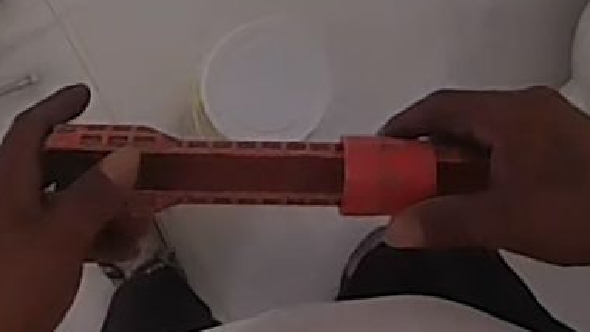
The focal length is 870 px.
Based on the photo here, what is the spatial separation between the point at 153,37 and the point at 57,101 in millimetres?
1144

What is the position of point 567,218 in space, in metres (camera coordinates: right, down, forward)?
(0.128, 0.024, 0.416)

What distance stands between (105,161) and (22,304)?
7.9 centimetres

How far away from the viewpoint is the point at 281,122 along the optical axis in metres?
1.192

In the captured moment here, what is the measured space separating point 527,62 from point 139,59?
2.304 feet

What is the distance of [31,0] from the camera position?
1.290 metres

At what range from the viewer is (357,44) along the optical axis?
1622 mm

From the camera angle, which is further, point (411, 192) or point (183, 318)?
point (183, 318)

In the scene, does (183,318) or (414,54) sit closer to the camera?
(183,318)

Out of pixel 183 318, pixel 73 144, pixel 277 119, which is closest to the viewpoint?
pixel 73 144

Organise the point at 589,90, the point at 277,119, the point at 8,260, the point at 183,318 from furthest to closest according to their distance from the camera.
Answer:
the point at 589,90 → the point at 277,119 → the point at 183,318 → the point at 8,260

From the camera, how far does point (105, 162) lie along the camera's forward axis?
1.384ft

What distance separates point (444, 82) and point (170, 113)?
0.511 m

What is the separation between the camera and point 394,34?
5.284 ft

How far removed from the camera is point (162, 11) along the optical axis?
1.580m

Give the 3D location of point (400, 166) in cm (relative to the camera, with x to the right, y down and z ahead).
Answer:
(5.3, 0.0, 44.1)

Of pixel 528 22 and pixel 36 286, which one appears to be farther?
pixel 528 22

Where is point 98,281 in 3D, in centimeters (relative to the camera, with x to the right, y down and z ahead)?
(-30.4, 17.9, 133.6)

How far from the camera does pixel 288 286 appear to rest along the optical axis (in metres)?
1.730

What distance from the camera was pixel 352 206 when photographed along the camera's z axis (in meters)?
0.439

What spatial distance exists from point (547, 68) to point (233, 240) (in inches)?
26.58

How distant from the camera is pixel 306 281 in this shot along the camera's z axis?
1.721 m

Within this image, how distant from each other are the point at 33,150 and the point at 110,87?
1.156 m
